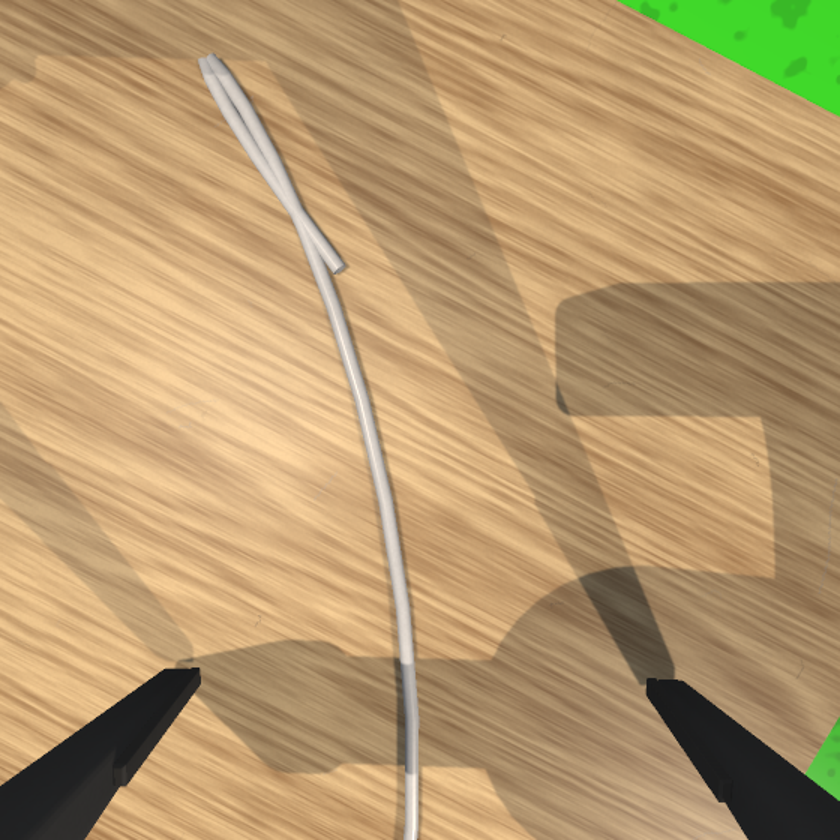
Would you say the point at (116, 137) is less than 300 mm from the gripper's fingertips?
Yes.
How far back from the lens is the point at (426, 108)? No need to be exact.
Approximately 125 mm.
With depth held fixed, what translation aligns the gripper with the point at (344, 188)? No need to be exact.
Left: 18 mm / up: 115 mm.
